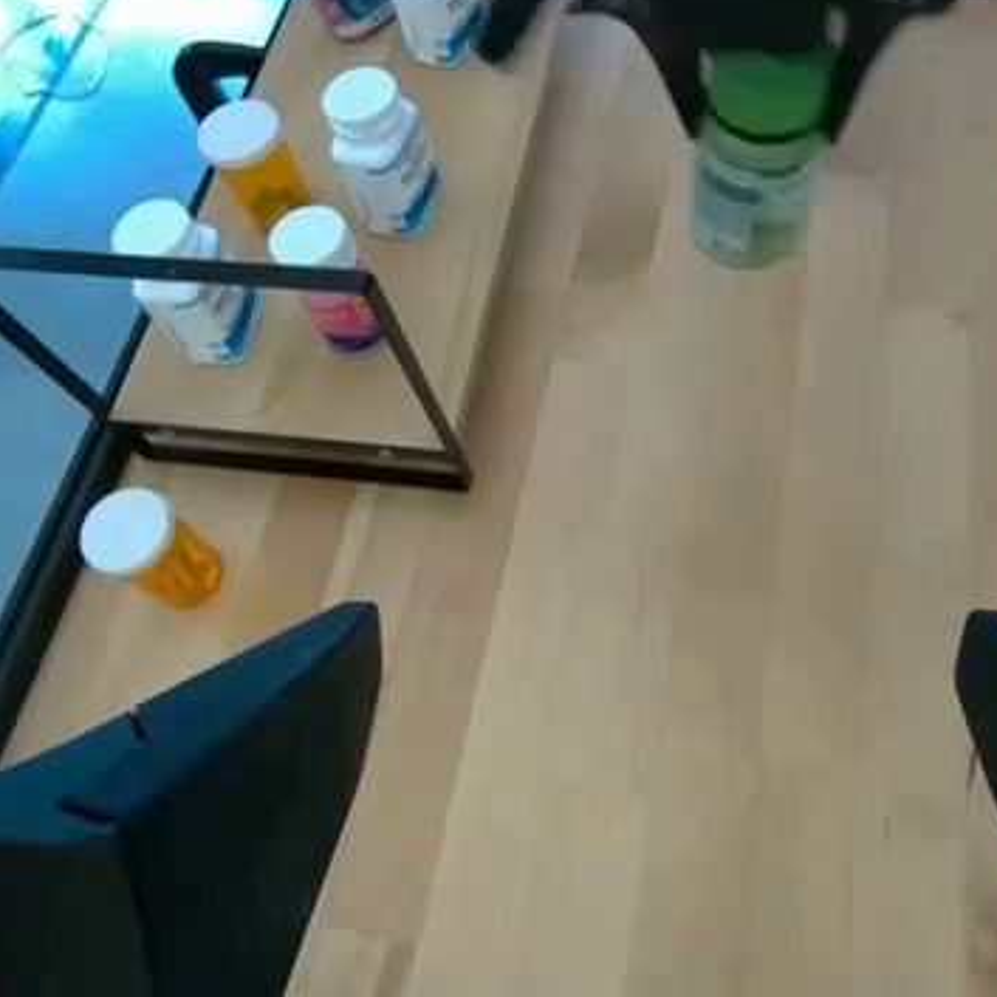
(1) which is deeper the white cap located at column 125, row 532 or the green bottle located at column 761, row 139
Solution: the white cap
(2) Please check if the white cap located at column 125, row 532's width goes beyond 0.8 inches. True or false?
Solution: true
